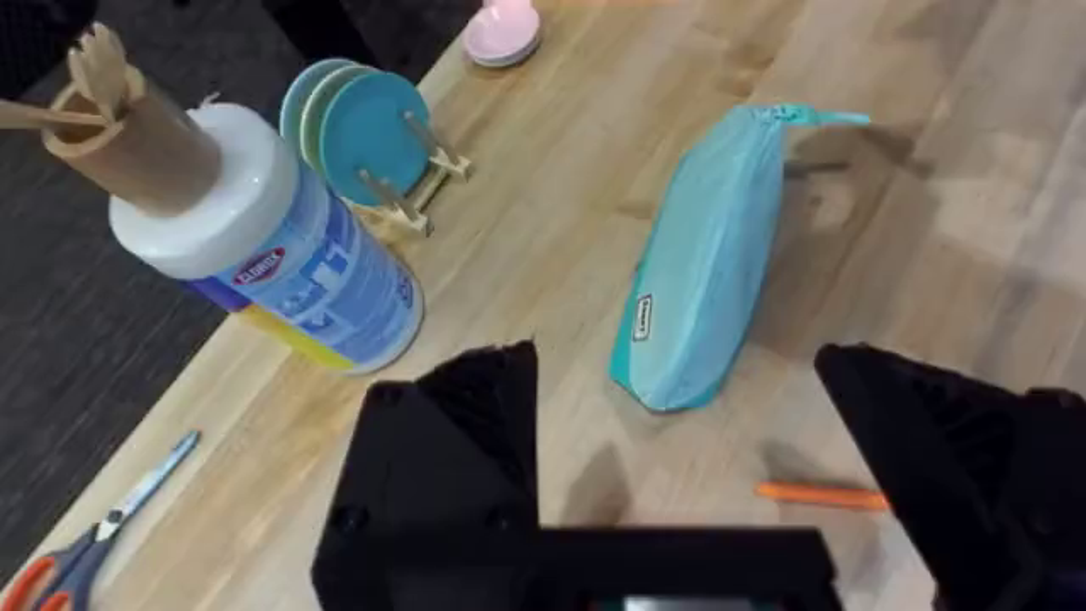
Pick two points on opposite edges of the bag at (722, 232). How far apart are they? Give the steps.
True size ≈ 22.6 cm
Endpoints: (633, 394), (794, 103)
Size in the image = √((794 - 633)² + (394 - 103)²) = 333 px
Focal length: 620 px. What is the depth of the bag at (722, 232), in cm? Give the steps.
Distance from the camera = focal length × true size / size in the image = 620 × 22.6 / 333 = 42.1 cm
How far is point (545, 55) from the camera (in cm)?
62.1
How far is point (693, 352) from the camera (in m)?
0.374
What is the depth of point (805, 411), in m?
0.427
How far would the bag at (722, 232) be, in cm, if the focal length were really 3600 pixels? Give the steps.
Distance from the camera = focal length × true size / size in the image = 3600 × 22.6 / 333 = 244.3 cm
